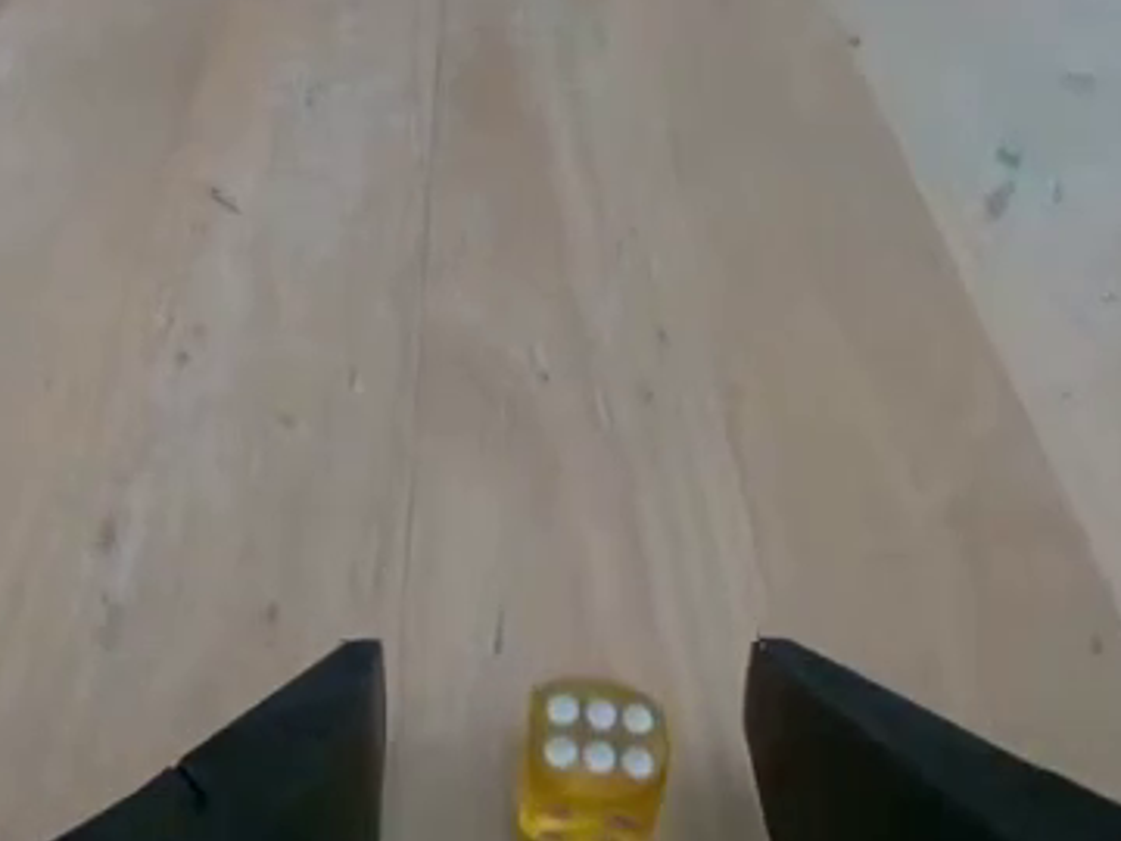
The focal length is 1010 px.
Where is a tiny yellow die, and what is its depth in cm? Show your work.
Position in the image: (596, 739)
Opposite edges: (523, 759), (665, 776)
Apparent size = sqrt((665 - 523)**2 + (776 - 759)**2) = 143 px
True size ~ 1.5 cm
Distance = focal length * true size / apparent size = 1010 * 1.5 / 143 = 10.6 cm
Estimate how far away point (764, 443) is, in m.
0.16
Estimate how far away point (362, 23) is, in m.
0.25
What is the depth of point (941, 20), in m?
0.27
